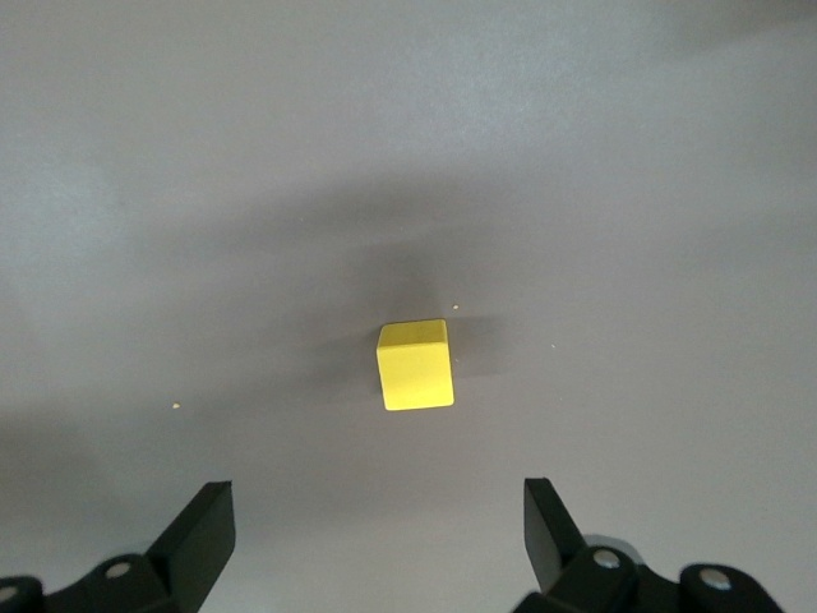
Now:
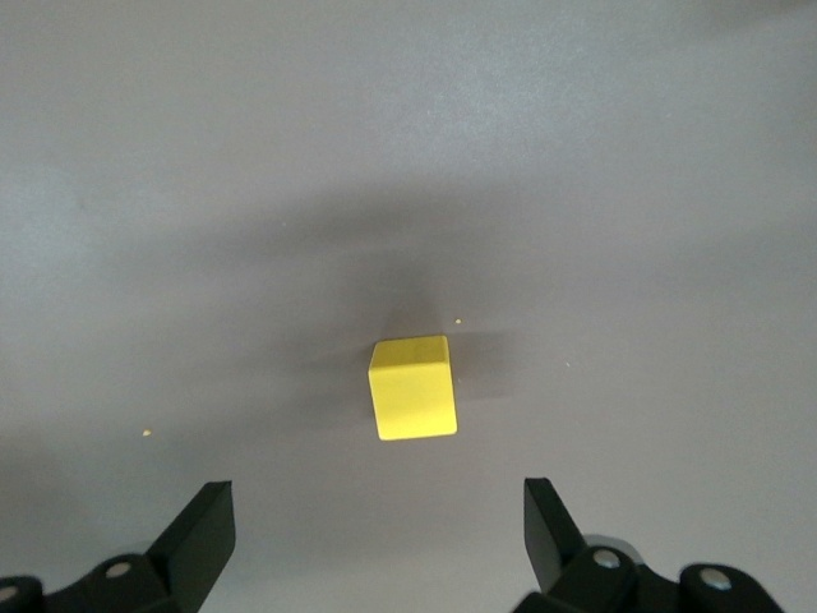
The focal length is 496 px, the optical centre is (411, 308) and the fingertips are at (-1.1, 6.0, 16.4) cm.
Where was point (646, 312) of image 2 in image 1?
[626, 301]
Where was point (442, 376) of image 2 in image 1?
[441, 355]
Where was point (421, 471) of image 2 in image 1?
[422, 440]
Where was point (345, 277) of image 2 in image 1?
[355, 267]
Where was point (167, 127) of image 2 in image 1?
[199, 132]
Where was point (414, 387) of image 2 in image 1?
[416, 364]
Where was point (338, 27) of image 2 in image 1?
[351, 46]
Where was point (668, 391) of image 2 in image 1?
[648, 373]
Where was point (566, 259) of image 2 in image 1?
[553, 253]
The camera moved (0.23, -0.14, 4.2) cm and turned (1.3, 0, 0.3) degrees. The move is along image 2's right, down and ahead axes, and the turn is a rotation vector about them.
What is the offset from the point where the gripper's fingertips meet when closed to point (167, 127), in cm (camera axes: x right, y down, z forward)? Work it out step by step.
Match in image 1: (199, 132)
Lens distortion: small
With the camera's turn undone = (199, 132) rotated by (-1.3, 0, -0.3) degrees = (200, 146)
Shift in x = 200 - 167 = 33 px
Pixels from centre = 200 - 411 = -211 px
Depth = (focal length × move right - pixels from centre × move ahead) / shift = (496 × 0.23 - (-211) × 4.2) / 33 = (114.08 - (-886.2)) / 33 = 1000.28 / 33 = 30.3 cm
Right of the camera ≈ -15.1 cm
Down from the camera ≈ -11.2 cm
From the fingertips = (right, down, depth) - fingertips = (-15.1, -11.2, 30.3) - (-1.1, 6.0, 16.4) = (-14.0, -17.2, 13.9) cm
Between the fingers? no
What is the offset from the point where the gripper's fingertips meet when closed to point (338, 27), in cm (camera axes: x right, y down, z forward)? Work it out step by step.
Match in image 1: (351, 46)
Lens distortion: small
With the camera's turn undone = (351, 46) rotated by (-1.3, 0, -0.3) degrees = (350, 61)
Shift in y = 61 - 27 = 34 px
Pixels from centre = 61 - 308 = -247 px
Depth = (focal length × move down - pixels from centre × move ahead) / shift = (496 × (-0.14) - (-247) × 4.2) / 34 = (-69.44 - (-1037.4)) / 34 = 967.96 / 34 = 28.5 cm
Right of the camera ≈ -4.2 cm
Down from the camera ≈ -16.3 cm
From the fingertips = (right, down, depth) - fingertips = (-4.2, -16.3, 28.5) - (-1.1, 6.0, 16.4) = (-3.1, -22.3, 12.1) cm
Between the fingers? no
